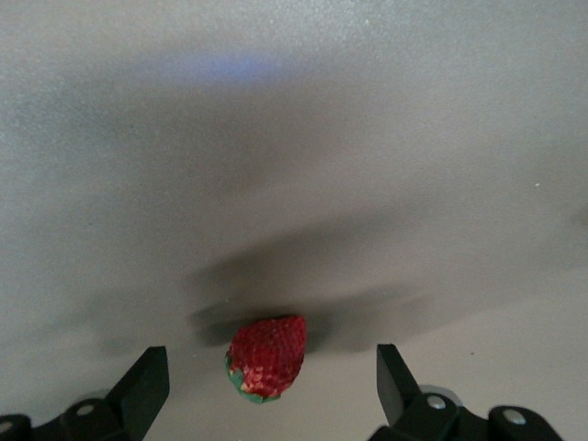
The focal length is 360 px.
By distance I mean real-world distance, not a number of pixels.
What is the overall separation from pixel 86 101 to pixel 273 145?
61mm

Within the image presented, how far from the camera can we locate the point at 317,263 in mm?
145

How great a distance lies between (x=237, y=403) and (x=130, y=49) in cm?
16.5

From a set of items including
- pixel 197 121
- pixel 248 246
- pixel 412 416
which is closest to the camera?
pixel 412 416

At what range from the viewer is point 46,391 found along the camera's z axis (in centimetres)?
17.1

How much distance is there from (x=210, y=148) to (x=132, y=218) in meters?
0.041

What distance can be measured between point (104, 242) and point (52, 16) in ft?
0.248

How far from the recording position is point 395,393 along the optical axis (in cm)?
11.9

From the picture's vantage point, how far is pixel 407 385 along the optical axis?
115 millimetres

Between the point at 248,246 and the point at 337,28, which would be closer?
the point at 337,28

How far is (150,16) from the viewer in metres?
0.104

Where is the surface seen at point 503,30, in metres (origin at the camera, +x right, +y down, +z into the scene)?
(0.065, -0.060, 0.110)

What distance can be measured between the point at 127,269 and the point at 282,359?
2.87 inches

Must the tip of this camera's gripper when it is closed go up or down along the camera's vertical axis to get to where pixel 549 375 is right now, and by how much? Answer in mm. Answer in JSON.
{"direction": "down", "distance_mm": 20}

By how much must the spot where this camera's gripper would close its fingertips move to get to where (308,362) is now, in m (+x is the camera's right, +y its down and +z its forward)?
(0.017, 0.008, 0.007)

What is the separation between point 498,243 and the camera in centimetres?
14.5

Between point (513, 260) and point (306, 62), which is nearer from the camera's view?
point (306, 62)

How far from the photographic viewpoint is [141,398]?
0.405 ft

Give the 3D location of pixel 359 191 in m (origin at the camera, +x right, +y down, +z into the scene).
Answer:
(0.023, -0.011, 0.132)

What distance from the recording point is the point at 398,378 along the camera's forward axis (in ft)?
0.390

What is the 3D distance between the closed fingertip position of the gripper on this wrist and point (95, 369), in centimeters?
8.5

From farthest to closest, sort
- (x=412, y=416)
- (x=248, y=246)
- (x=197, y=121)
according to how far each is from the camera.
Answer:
(x=248, y=246) → (x=197, y=121) → (x=412, y=416)

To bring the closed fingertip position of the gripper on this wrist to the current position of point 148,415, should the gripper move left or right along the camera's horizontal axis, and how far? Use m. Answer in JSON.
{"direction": "left", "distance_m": 0.044}

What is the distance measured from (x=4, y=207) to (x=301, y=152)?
0.110 metres

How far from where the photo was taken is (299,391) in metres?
0.180

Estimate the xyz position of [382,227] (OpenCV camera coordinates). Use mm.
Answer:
(34, 2, 139)

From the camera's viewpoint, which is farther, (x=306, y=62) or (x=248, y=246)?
(x=248, y=246)
